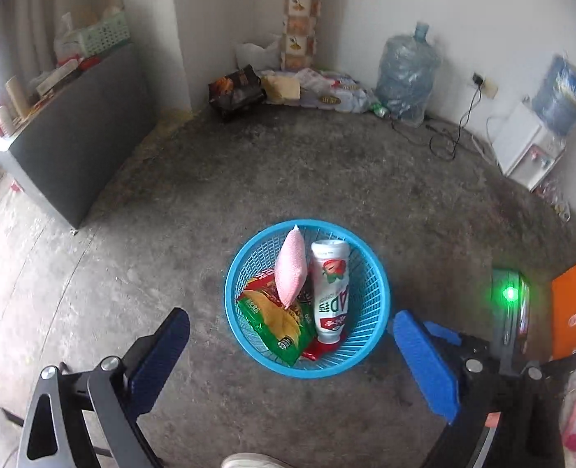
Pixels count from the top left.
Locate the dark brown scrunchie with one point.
Not visible.
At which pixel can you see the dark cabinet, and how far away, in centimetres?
column 79, row 150, 55.6 cm
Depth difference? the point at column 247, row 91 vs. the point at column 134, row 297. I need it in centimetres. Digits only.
26.5
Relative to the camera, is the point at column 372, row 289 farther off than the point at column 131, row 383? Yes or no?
Yes.
